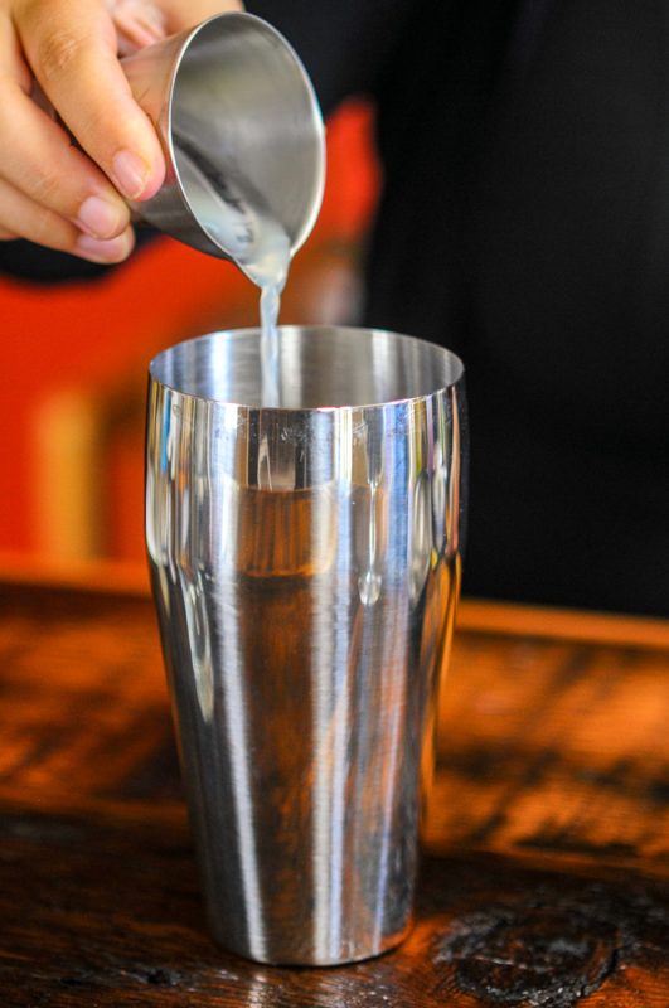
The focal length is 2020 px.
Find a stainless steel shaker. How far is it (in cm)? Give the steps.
Pixel: (308, 620)
Opposite edges: (308, 328), (308, 963)
Size in pixels = 963 - 328 = 635 px
Physical size: about 15.6 cm
Depth = focal length * physical size / size in pixels = 2020 * 15.6 / 635 = 49.6 cm
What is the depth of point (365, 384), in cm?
53.2
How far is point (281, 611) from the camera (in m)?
0.480
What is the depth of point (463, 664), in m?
0.631
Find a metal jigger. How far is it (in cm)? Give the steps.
Pixel: (231, 135)
Opposite edges: (211, 19), (241, 258)
Size in pixels = sqrt((241 - 211)^2 + (258 - 19)^2) = 241 px
Physical size: about 6.5 cm
Depth = focal length * physical size / size in pixels = 2020 * 6.5 / 241 = 54.5 cm
